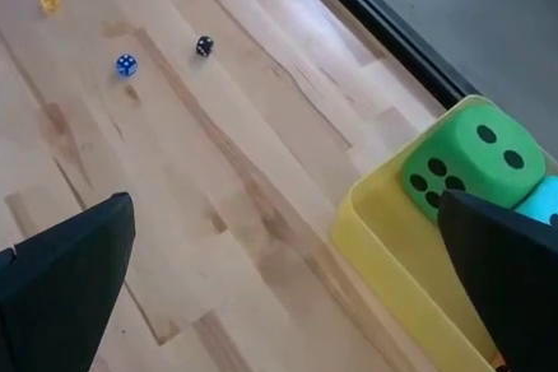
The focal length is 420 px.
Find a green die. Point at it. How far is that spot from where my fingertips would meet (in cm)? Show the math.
Where the fingertips would meet: at (299, 216), depth ≈ 10.9 cm
Green die: at (480, 158), depth ≈ 31.2 cm
Forward = object depth - fingertip depth = 31.2 - 10.9 = 20.3 cm
Right of the fingertips ≈ 15.7 cm
Down from the fingertips ≈ -0.9 cm
Distance = sqrt(forward^2 + right^2 + down^2) = sqrt(20.3^2 + 15.7^2 + (-0.9)^2) = 25.7 cm
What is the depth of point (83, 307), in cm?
8.1
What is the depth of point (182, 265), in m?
0.311
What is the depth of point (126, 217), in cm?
10.1
